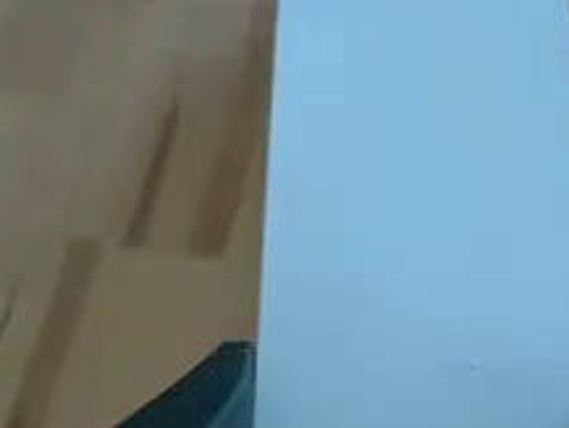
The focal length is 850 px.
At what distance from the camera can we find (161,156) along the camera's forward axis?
240mm

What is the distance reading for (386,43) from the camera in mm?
125

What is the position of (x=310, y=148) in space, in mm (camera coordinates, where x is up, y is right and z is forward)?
(9, 4, 115)

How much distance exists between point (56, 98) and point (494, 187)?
0.571ft

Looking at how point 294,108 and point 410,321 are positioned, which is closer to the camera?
point 410,321

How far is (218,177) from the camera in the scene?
0.235 metres

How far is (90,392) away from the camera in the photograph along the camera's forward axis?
0.213 metres

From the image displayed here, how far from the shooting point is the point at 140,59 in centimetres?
25.6

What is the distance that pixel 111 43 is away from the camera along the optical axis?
26.0 centimetres

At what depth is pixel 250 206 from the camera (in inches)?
9.02

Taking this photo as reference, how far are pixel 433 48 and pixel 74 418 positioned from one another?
135 millimetres

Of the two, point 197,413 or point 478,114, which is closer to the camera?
point 197,413

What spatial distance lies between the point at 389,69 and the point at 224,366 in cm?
5.1

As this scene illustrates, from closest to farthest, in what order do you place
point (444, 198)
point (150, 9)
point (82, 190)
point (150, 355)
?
point (444, 198) → point (150, 355) → point (82, 190) → point (150, 9)

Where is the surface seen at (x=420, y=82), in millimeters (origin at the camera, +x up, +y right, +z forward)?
(18, 20, 120)

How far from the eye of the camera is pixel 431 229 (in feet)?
0.347

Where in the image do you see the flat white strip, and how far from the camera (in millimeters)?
(426, 114), 116 millimeters

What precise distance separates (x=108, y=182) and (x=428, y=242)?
0.489 feet
